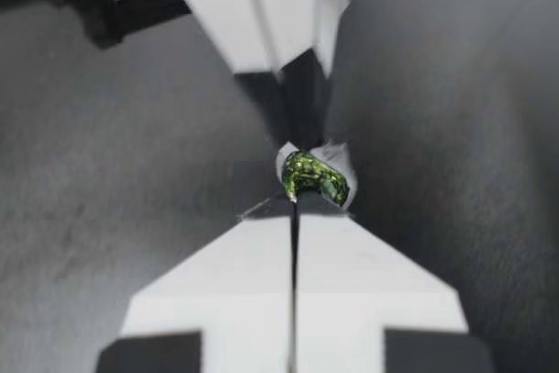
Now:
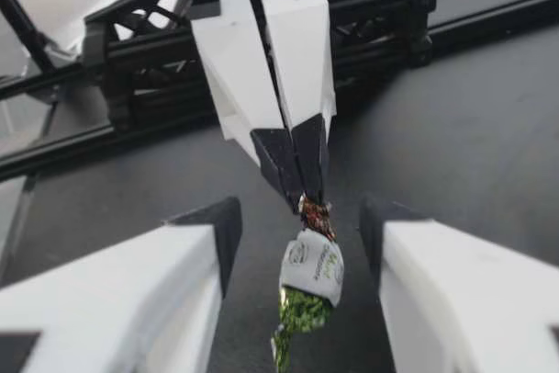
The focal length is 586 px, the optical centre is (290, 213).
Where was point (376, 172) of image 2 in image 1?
[359, 22]
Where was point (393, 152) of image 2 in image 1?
[378, 0]
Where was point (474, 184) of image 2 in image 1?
[465, 42]
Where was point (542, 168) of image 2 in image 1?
[540, 28]
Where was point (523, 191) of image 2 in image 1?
[518, 54]
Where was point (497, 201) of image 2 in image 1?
[488, 64]
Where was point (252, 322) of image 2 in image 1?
[223, 188]
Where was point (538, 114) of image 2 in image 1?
out of view
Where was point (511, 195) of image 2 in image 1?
[505, 57]
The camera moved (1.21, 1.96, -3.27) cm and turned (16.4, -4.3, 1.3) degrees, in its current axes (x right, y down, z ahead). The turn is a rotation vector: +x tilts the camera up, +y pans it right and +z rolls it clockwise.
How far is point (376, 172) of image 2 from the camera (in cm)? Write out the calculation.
Match in image 1: (359, 22)
Lens distortion: small
Without the rotation = (359, 22) rotated by (-16.4, 4.3, -1.3) degrees = (397, 193)
Parallax in x = 397 - 376 = 21 px
Pixels from centre = 397 - 290 = 107 px
Depth = (focal length · move right - pixels from centre · move ahead) / parallax = (586 · 1.21 - 107 · (-3.27)) / 21 = (709.06 - (-349.89)) / 21 = 1058.95 / 21 = 50.4 cm
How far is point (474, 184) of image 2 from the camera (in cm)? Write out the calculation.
Match in image 1: (465, 42)
Lens distortion: small
Without the rotation = (465, 42) rotated by (-16.4, 4.3, -1.3) degrees = (504, 208)
Parallax in x = 504 - 474 = 30 px
Pixels from centre = 504 - 290 = 214 px
Depth = (focal length · move right - pixels from centre · move ahead) / parallax = (586 · 1.21 - 214 · (-3.27)) / 30 = (709.06 - (-699.78)) / 30 = 1408.84 / 30 = 47.0 cm
